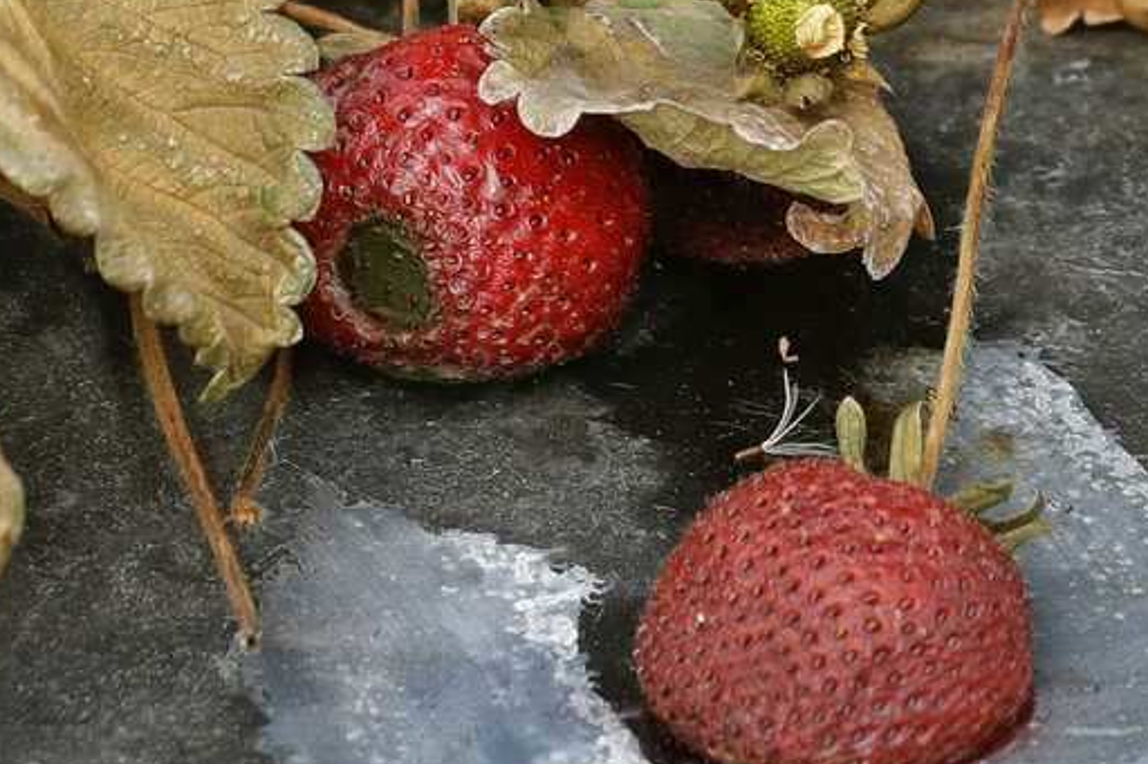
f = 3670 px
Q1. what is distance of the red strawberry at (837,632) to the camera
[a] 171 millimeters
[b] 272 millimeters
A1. b

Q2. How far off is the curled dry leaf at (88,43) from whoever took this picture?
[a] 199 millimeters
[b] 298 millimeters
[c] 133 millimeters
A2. b

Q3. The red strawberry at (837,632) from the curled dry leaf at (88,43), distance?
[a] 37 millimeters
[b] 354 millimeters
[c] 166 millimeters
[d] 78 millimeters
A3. d

